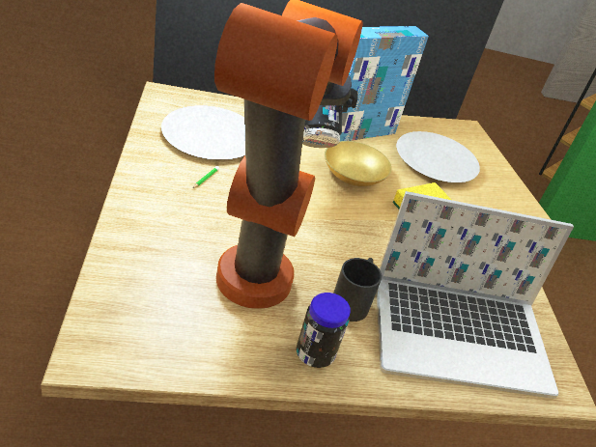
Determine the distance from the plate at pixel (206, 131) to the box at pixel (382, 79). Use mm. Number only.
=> 416
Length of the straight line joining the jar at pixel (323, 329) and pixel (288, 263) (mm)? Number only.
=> 202
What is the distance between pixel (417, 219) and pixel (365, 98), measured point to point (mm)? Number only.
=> 470
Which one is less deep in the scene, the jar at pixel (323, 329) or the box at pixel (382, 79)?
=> jar
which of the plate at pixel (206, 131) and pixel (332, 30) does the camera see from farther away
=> plate at pixel (206, 131)
